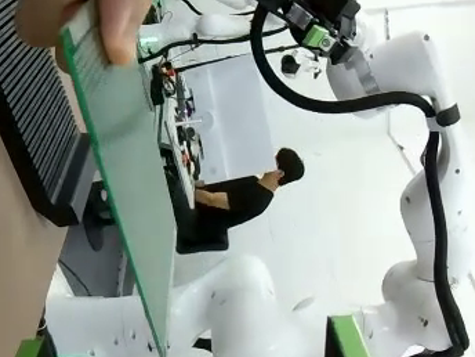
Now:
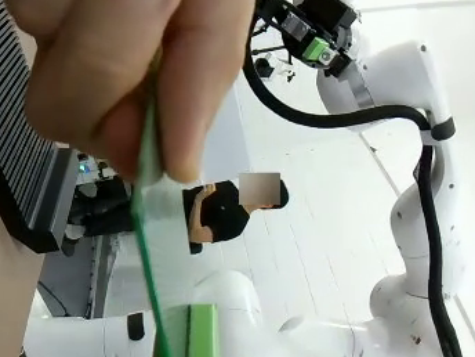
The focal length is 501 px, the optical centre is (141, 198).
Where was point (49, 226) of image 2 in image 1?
[69, 201]
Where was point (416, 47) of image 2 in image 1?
[420, 37]
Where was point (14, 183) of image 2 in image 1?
[38, 161]
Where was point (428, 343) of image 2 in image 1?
[435, 326]
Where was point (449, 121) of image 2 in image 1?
[453, 107]
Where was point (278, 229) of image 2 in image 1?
[304, 226]
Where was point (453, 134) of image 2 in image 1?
[458, 121]
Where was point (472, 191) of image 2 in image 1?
out of view
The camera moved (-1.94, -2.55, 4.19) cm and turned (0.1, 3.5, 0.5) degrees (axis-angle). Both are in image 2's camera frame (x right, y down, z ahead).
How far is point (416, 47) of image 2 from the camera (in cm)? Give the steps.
Same point in image 1: (420, 37)
Lens distortion: too large to triangulate
Depth by eye: about 59.5 cm
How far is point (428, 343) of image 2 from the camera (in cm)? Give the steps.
Same point in image 1: (435, 326)
Lens distortion: too large to triangulate
Depth by eye: about 66.2 cm
